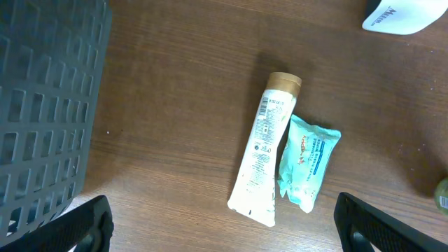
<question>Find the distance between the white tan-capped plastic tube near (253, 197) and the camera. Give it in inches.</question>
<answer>12.8 inches.</answer>
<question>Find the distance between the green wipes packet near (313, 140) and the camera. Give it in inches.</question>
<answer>12.6 inches.</answer>
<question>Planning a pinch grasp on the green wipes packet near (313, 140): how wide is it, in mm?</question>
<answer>63 millimeters.</answer>
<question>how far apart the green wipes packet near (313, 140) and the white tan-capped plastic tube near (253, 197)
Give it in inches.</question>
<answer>4.6 inches.</answer>
